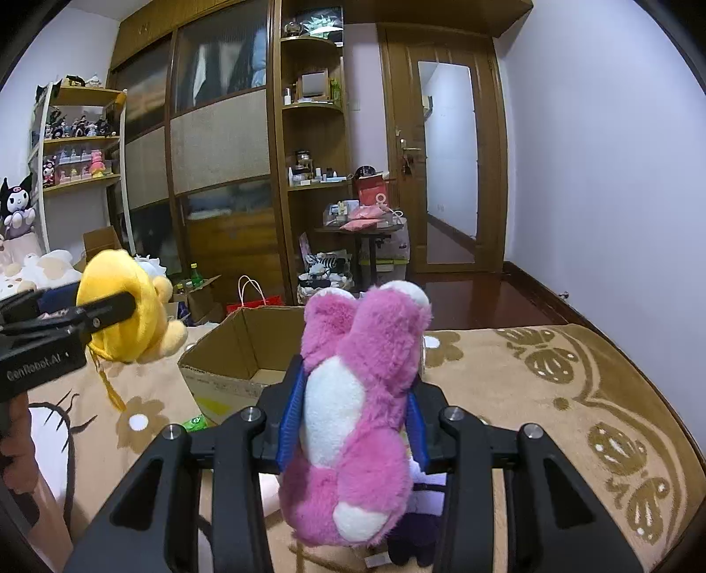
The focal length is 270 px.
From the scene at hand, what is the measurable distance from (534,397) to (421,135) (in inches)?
72.37

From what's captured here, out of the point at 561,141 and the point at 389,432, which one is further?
the point at 561,141

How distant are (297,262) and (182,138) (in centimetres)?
102.0

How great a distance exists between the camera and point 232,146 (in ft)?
3.81

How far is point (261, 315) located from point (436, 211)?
1.80 meters

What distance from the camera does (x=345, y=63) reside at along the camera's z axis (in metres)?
1.41

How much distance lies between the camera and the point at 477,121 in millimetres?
1526

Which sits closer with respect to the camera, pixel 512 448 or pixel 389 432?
pixel 512 448

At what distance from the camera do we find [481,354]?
378 millimetres

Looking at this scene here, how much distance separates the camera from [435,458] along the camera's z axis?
0.06m

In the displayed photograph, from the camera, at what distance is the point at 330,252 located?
1577 millimetres

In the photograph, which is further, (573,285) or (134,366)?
(573,285)

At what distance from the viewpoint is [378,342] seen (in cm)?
9.7

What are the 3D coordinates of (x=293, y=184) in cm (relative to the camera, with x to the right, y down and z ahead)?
(-29.3, -53.5, 125.7)

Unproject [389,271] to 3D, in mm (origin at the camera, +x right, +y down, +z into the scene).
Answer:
(219, -123, 1582)

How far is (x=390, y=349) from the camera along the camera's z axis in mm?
95

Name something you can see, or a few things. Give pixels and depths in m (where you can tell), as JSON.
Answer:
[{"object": "small cluttered table", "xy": [366, 233]}, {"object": "purple plush", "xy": [418, 525]}, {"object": "box", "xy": [247, 348], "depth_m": 0.369}]

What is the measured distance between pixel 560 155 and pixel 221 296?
218.9 centimetres
